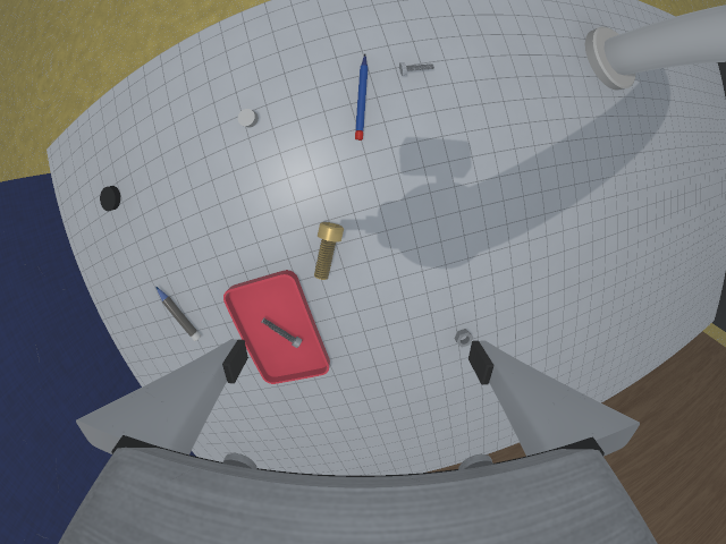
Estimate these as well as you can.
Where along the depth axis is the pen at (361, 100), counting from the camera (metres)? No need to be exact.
Approx. 0.26 metres.
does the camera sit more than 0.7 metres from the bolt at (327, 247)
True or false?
False.
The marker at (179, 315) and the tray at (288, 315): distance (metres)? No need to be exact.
Approx. 0.14 metres.
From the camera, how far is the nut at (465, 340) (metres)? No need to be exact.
Approx. 0.35 metres.
